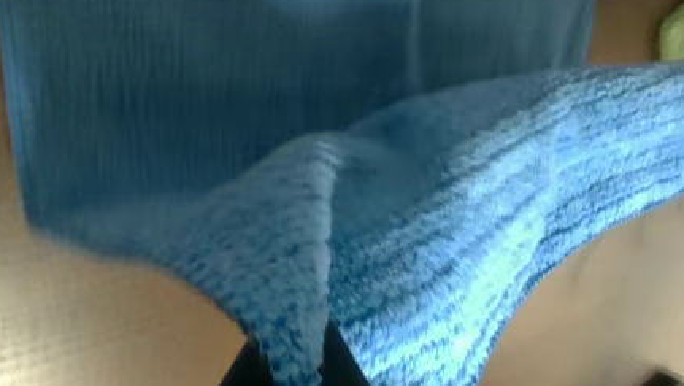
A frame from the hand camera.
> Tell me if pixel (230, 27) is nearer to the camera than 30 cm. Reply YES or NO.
YES
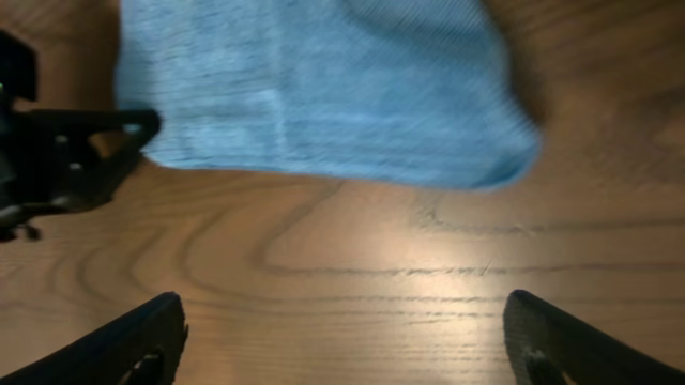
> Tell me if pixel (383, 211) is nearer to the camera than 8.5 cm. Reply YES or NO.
NO
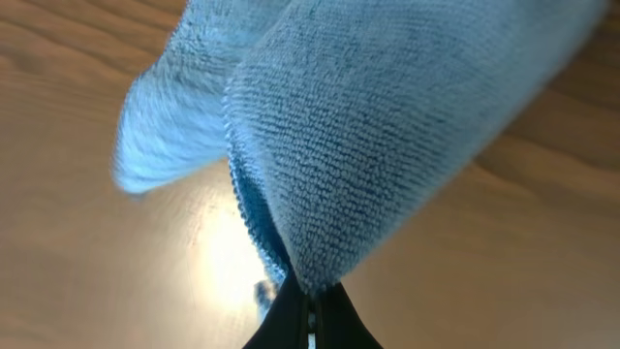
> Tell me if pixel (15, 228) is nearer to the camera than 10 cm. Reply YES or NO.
NO
